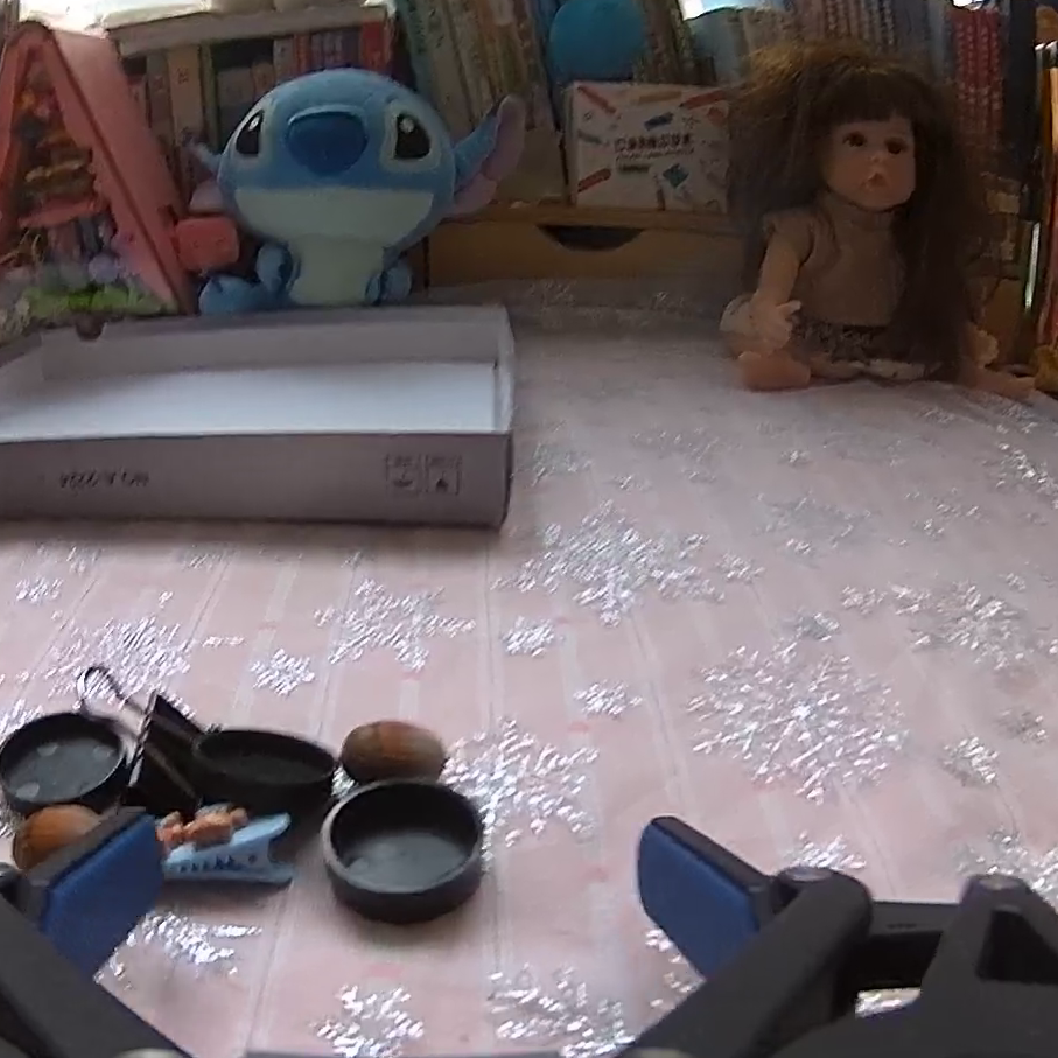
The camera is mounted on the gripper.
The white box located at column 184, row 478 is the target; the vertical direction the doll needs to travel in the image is down.
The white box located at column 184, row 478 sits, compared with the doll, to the left in the photo.
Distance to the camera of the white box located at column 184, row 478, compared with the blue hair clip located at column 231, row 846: farther.
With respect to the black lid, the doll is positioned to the right in the frame.
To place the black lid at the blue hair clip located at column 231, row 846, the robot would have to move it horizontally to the left in the image.
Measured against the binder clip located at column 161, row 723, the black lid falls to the right in the image.
